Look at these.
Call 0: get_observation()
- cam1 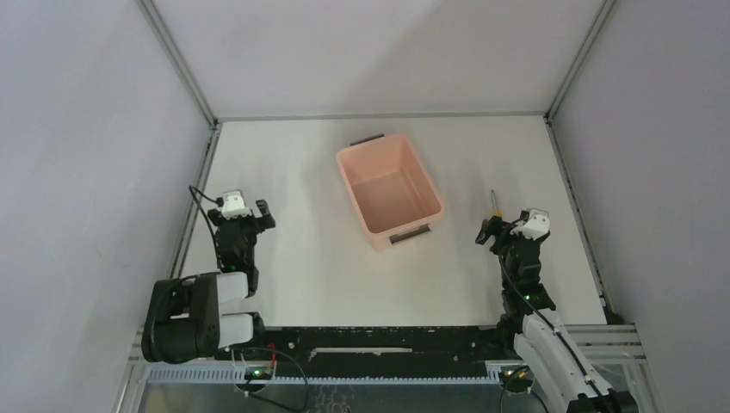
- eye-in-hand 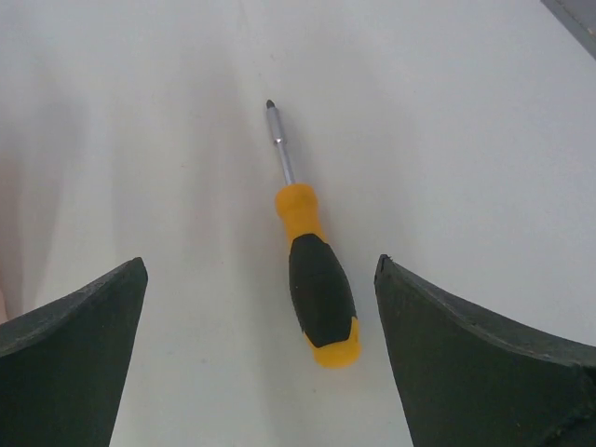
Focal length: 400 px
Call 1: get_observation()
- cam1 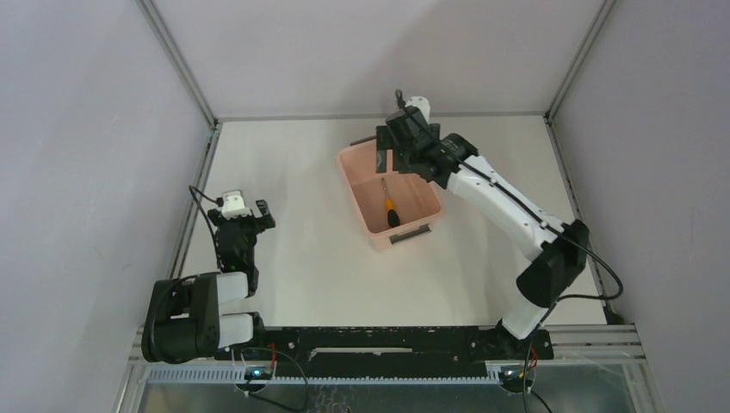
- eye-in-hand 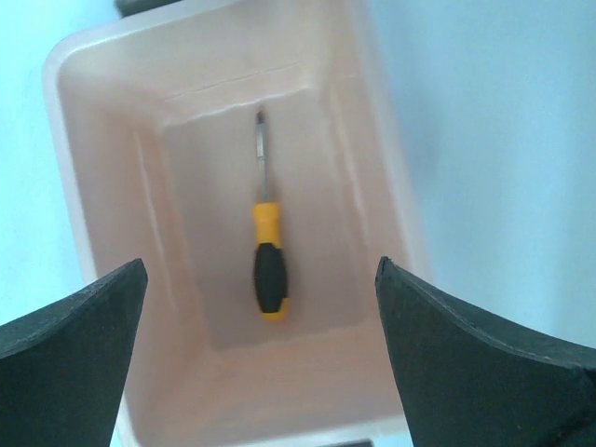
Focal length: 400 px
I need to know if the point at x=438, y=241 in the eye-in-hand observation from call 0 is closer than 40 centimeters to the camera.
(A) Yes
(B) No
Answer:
(A) Yes
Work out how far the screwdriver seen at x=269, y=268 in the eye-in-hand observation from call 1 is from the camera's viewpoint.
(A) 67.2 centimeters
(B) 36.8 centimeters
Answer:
(B) 36.8 centimeters
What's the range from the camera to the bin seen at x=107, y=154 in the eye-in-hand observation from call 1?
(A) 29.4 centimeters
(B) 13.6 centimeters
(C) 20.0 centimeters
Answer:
(A) 29.4 centimeters
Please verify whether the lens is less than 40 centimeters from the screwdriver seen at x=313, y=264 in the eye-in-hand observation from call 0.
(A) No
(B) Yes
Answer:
(B) Yes
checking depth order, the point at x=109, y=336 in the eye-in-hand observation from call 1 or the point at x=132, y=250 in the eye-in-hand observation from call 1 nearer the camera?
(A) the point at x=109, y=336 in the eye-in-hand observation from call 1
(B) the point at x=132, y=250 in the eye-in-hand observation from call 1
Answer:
(A) the point at x=109, y=336 in the eye-in-hand observation from call 1
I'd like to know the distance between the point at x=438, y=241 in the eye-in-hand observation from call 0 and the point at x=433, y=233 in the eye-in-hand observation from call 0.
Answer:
0.6 centimeters
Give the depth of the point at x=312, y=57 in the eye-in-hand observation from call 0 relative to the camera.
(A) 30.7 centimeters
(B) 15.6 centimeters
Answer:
(A) 30.7 centimeters
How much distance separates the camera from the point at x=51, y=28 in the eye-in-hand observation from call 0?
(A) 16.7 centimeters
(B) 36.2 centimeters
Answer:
(B) 36.2 centimeters
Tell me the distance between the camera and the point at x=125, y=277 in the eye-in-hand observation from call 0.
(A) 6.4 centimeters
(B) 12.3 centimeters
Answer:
(B) 12.3 centimeters
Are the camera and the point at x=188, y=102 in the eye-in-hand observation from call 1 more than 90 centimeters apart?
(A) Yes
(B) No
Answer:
(B) No
